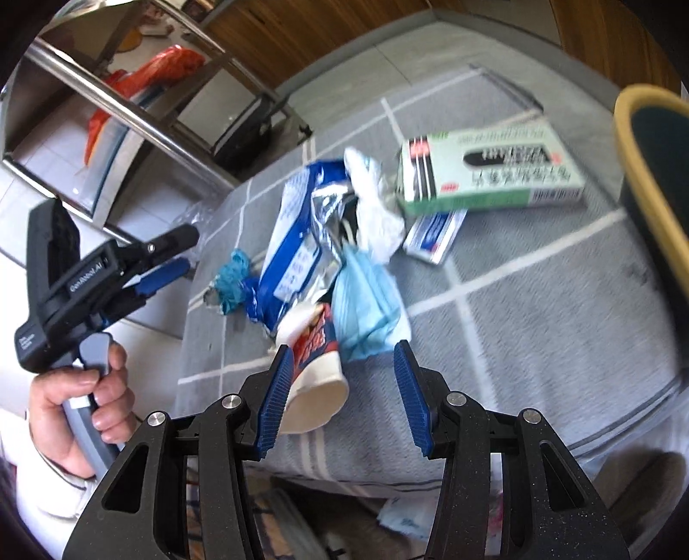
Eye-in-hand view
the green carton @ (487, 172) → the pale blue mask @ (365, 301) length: 114 mm
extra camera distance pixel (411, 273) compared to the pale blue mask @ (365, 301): 24 mm
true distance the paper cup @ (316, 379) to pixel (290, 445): 95 mm
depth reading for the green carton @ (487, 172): 140 mm
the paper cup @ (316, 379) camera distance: 126 mm
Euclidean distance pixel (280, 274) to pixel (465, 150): 174 mm
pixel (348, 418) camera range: 161 mm
